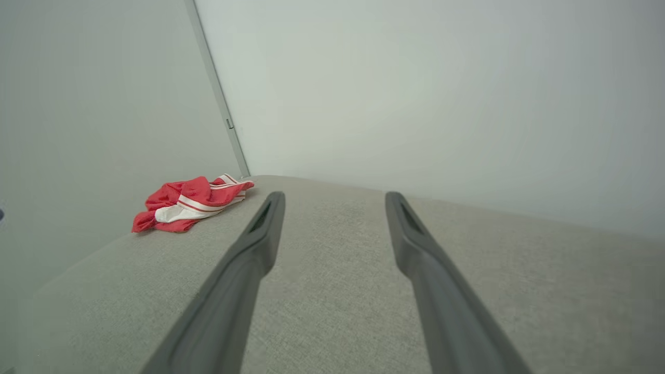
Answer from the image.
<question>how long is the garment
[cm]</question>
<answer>~20.1 centimeters</answer>
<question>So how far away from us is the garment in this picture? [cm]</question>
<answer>~45.8 centimeters</answer>
